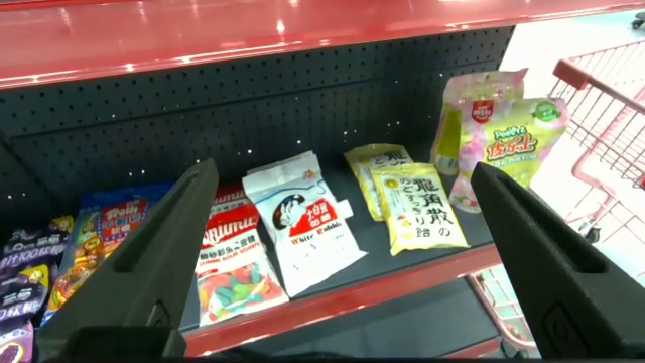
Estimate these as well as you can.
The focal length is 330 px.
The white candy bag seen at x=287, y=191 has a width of 12.4 centimetres.
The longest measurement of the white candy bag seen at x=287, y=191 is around 21.4 centimetres.
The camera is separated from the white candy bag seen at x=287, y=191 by 57.3 centimetres.
